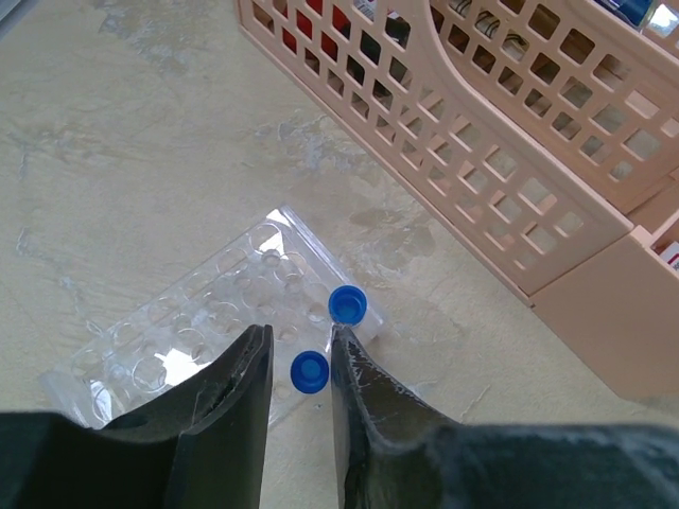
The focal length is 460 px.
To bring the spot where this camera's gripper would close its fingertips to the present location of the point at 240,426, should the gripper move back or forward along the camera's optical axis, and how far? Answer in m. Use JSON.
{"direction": "back", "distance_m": 0.056}

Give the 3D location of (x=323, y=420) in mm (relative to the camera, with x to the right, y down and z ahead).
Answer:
(-8, 80, 217)

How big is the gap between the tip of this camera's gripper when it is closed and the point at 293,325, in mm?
86

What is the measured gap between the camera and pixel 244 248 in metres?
0.246

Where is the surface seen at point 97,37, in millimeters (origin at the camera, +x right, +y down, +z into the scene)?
(-160, -143, 294)

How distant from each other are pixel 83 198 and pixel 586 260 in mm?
256

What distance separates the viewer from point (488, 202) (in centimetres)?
21.8

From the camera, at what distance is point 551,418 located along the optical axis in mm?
224

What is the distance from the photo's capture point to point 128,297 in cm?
23.3

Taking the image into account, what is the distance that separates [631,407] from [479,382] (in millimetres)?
77

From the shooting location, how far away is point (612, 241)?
17.4 cm

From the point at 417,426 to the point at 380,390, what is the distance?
20 millimetres

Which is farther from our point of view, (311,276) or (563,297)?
(311,276)

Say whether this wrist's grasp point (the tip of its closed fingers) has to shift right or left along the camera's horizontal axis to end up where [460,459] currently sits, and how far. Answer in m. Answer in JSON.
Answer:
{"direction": "right", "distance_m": 0.021}

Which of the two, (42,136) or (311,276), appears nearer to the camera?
(311,276)

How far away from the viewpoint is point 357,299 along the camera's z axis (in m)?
0.153

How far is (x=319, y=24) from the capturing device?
232 millimetres

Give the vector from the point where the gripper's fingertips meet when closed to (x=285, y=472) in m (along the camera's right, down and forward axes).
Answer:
(-0.012, 0.074, 0.060)

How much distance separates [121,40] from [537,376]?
1.058 feet

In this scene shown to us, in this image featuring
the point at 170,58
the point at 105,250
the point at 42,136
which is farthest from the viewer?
the point at 170,58

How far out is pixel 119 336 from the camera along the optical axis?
0.225m

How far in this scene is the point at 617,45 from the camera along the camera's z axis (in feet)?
0.678

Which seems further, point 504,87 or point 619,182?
point 504,87

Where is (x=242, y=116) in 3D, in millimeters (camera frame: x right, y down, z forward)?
(-60, -85, 278)

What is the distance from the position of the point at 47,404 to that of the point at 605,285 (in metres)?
0.257

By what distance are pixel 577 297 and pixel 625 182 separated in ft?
0.278

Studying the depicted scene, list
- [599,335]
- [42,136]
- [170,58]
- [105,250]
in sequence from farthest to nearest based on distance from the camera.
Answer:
[170,58] → [42,136] → [105,250] → [599,335]
